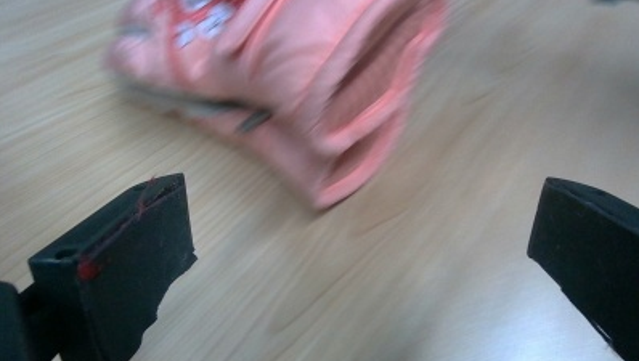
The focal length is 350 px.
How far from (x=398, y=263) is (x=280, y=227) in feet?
0.20

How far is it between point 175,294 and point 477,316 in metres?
0.13

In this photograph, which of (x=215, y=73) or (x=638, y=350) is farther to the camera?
(x=215, y=73)

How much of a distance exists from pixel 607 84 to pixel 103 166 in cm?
34.3

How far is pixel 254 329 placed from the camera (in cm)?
14.9

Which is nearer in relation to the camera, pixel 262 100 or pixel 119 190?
pixel 262 100

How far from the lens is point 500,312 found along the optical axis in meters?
0.15

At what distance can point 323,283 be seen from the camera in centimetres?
16.0

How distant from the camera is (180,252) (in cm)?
8.4

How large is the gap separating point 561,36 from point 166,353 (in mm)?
357

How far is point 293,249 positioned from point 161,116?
0.444 ft

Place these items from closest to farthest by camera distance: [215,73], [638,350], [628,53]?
1. [638,350]
2. [215,73]
3. [628,53]

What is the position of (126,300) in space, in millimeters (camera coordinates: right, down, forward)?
(-36, 23, 66)

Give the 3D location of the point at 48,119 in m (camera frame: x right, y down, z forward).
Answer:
(-0.181, -0.041, 0.235)

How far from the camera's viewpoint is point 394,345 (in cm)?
14.3

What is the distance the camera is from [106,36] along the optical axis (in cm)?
30.0

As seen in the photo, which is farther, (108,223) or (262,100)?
(262,100)

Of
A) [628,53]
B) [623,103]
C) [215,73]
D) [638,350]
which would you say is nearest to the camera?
[638,350]

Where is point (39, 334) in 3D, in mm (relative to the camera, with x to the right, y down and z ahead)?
(-43, 24, 55)

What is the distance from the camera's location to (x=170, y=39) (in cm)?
18.8

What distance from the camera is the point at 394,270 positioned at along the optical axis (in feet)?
0.54

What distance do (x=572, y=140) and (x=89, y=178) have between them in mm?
291

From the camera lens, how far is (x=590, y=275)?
0.237ft
